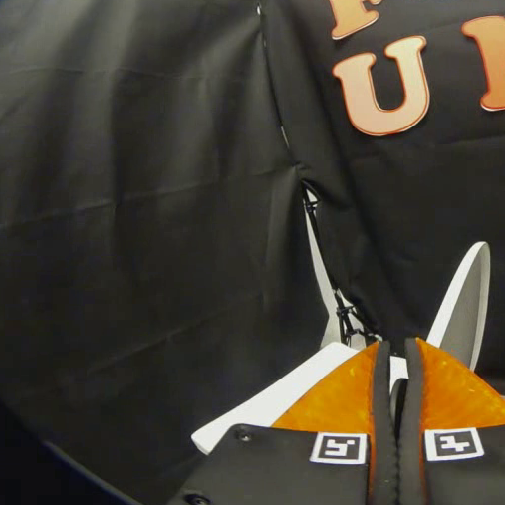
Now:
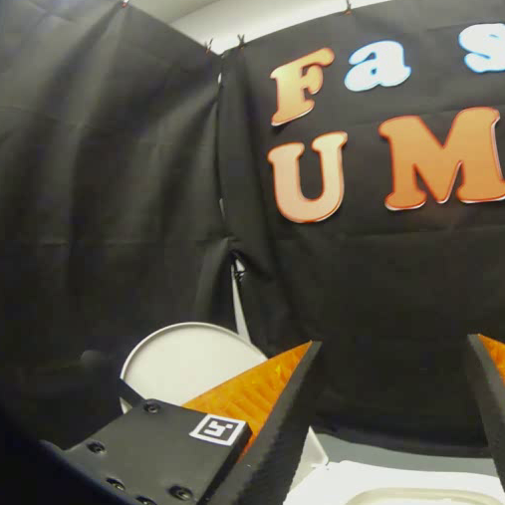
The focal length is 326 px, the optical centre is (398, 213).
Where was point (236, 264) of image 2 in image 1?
[307, 195]
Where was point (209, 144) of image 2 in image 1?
[261, 73]
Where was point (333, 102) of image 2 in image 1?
[399, 12]
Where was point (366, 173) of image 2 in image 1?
[451, 77]
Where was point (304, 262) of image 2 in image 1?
[387, 181]
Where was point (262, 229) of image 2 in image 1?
[333, 153]
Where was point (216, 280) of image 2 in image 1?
[288, 215]
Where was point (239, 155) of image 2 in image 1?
[297, 80]
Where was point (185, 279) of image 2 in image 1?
[254, 219]
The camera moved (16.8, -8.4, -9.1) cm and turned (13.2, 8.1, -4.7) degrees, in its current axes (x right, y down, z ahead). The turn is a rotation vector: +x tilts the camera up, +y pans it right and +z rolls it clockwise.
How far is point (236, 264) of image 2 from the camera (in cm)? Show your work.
Same point in image 1: (307, 195)
Lens distortion: too large to triangulate
Depth: about 130.6 cm
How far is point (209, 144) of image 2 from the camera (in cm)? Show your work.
Same point in image 1: (261, 73)
Lens distortion: too large to triangulate
Depth: about 124.8 cm
